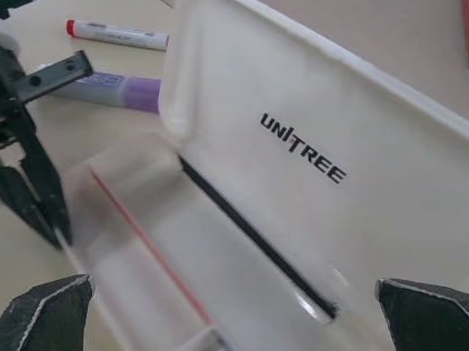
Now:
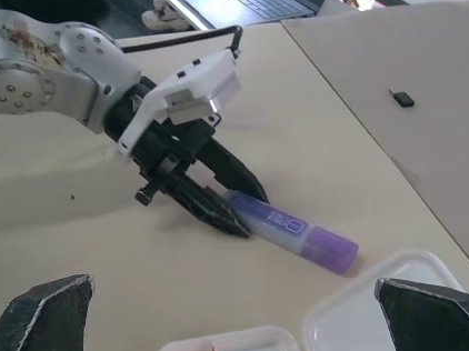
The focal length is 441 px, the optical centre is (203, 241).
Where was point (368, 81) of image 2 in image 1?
out of view
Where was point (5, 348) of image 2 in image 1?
on the gripper
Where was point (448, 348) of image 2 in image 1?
on the gripper
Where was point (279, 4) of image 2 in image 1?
out of view
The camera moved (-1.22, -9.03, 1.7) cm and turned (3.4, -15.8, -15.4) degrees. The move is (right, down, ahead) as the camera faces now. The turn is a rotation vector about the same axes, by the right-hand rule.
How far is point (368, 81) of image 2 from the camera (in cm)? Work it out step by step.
In image 1: out of view, so can't triangulate
Depth by eye ~ 48.6 cm
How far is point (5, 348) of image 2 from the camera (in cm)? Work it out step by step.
In image 1: it moves with the camera, so can't triangulate
Depth by eye ~ 6.5 cm
